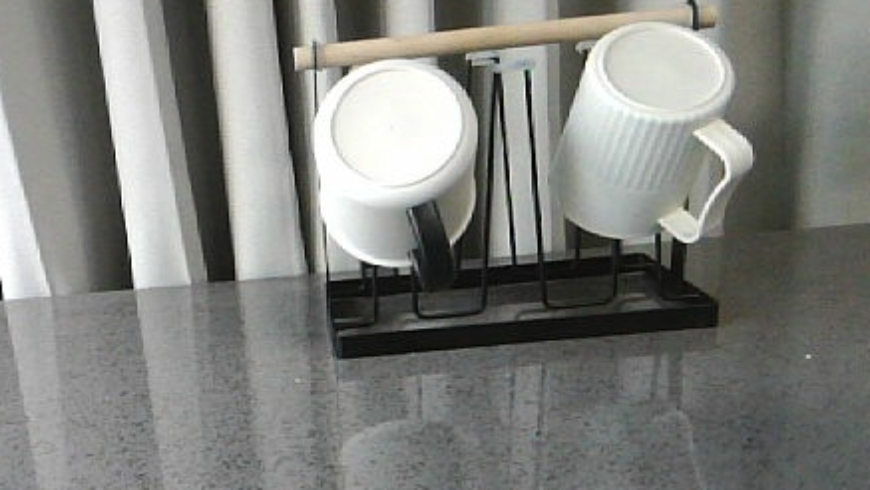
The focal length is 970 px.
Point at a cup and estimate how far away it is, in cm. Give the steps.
Location: (655, 88)
Edges: (627, 237), (695, 33)
Size in the image = √((695 − 627)² + (237 − 33)²) = 215 px
Actual size ≈ 11.6 cm
Depth = focal length × actual size / size in the image = 970 × 11.6 / 215 = 52.3 cm
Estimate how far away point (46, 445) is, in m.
0.50
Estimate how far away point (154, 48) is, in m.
0.73
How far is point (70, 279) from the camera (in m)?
0.80
